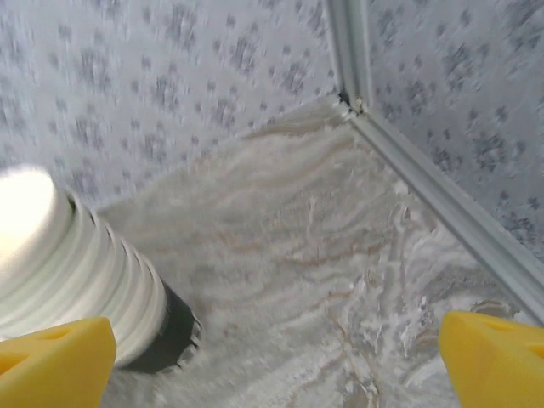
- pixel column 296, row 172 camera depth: 42.5 centimetres
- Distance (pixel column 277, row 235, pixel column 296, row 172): 9.4 centimetres
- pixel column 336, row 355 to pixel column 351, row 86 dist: 38.5 centimetres
